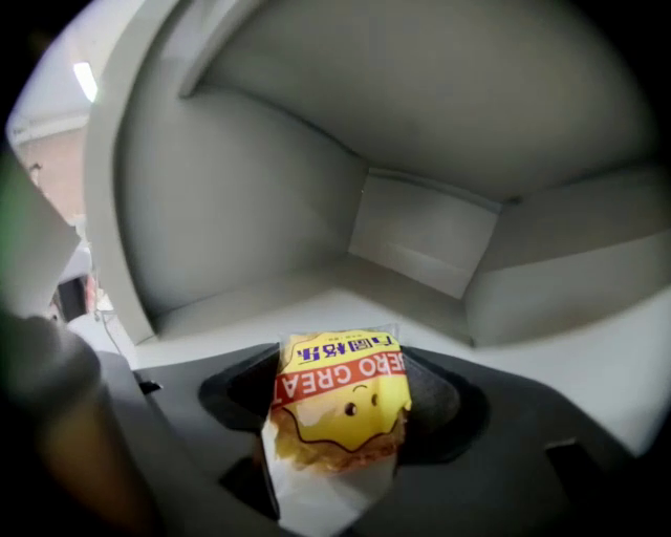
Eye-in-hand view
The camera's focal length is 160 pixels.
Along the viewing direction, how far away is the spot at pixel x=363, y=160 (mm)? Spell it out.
Two hundred ninety-seven millimetres
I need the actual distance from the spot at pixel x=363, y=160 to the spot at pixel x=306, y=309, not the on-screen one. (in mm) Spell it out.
Three hundred fifteen millimetres
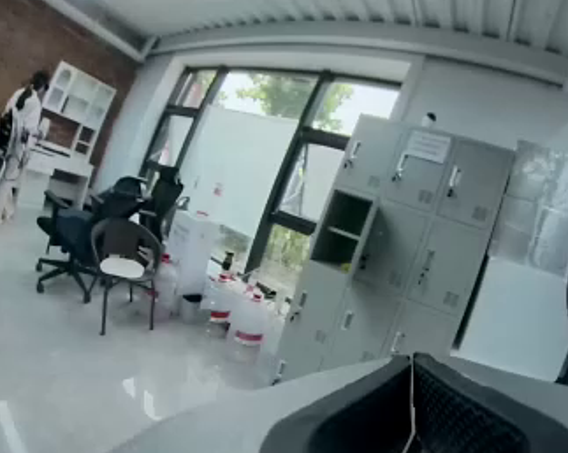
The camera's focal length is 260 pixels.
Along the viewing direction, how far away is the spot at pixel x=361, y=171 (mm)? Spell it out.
One thousand three hundred eighty-six millimetres
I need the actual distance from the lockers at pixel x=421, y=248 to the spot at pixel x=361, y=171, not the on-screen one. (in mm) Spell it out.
Five hundred thirty-three millimetres
